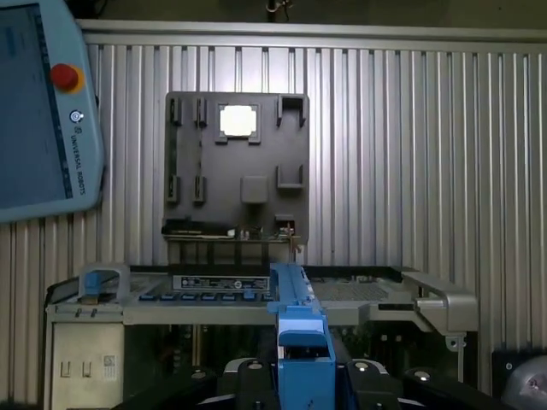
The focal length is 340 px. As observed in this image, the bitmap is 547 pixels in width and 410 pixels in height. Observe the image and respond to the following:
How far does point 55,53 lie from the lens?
1.428 ft

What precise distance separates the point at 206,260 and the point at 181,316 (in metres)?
0.167

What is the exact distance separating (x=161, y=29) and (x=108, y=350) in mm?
430

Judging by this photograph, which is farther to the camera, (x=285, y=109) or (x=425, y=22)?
(x=425, y=22)

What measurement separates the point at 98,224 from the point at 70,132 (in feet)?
0.424

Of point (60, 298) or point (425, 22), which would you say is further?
point (425, 22)

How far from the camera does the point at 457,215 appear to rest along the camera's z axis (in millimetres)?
495

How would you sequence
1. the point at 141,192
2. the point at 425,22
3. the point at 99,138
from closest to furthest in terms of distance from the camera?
the point at 99,138 < the point at 141,192 < the point at 425,22

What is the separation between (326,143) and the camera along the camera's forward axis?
0.491m

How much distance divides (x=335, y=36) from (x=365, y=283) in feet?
1.189

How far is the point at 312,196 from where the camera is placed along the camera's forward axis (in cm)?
48.8

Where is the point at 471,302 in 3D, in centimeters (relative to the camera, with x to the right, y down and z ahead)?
(19.3, 9.1, 32.3)

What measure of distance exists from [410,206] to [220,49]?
361 mm

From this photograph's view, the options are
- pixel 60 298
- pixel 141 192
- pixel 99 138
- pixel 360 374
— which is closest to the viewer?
pixel 360 374

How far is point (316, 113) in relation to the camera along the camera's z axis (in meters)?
0.492

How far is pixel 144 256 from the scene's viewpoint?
0.475 metres

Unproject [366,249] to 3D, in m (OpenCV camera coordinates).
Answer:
(0.136, 0.059, 0.489)

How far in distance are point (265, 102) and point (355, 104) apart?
0.134m

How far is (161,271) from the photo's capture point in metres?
0.473

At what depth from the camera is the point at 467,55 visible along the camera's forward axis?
19.93 inches

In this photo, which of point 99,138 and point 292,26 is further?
point 292,26

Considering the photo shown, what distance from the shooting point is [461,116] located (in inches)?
19.77

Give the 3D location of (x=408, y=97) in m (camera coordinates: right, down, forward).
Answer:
(0.202, -0.166, 0.499)
